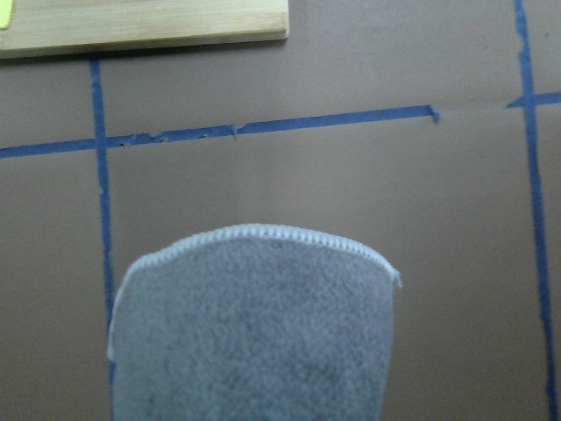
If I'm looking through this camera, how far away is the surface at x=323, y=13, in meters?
0.390 meters

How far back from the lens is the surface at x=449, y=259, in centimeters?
38.3 centimeters

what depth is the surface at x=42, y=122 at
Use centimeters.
39.1 centimeters

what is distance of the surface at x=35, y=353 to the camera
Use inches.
15.2 inches

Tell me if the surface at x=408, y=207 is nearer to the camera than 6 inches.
No

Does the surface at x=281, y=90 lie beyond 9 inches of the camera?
Yes

